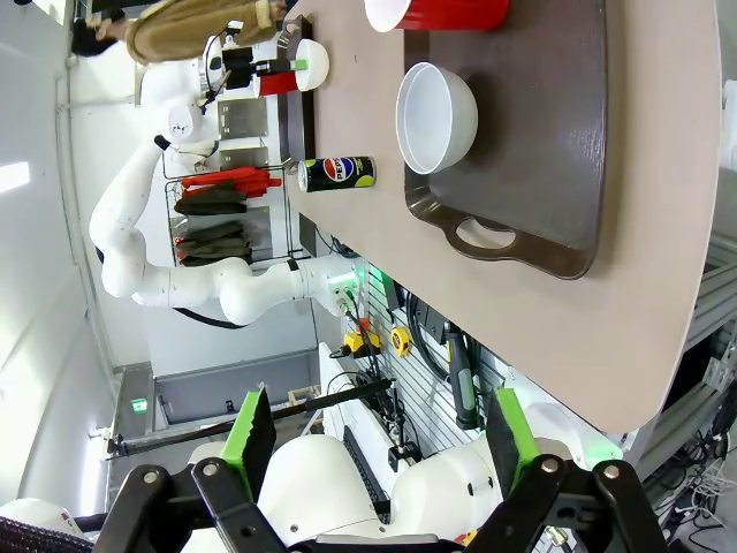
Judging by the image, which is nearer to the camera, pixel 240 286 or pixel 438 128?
pixel 438 128

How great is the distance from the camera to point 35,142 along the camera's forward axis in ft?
8.534

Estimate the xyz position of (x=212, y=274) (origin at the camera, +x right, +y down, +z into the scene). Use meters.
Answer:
(-0.426, -0.029, 1.077)

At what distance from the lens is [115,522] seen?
71mm

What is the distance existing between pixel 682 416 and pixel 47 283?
4040 millimetres

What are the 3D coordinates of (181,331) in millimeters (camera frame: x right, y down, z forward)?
(-2214, 540, 4550)

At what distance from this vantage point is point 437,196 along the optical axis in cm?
49.0

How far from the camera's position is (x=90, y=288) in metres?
3.772

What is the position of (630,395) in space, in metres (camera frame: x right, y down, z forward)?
(0.204, 0.086, 0.274)

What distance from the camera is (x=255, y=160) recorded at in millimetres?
4163

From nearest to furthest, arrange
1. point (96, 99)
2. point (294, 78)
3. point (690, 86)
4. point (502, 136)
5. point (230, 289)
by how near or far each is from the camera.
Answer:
point (690, 86) < point (502, 136) < point (294, 78) < point (230, 289) < point (96, 99)

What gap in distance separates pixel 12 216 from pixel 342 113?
303.6 centimetres

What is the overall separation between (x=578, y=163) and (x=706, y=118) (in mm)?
117

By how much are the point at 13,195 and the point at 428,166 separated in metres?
3.383

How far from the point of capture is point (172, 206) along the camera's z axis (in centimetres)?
408.4

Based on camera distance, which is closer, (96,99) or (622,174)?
(622,174)

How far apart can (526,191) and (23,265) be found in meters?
3.482

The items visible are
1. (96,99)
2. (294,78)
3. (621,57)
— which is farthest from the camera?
(96,99)

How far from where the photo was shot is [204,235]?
4360 millimetres

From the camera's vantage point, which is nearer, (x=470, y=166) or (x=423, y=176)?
(x=470, y=166)

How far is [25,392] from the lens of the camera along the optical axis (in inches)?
85.10

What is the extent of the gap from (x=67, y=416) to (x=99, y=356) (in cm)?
118.7

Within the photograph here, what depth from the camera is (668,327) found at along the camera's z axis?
23.8 centimetres
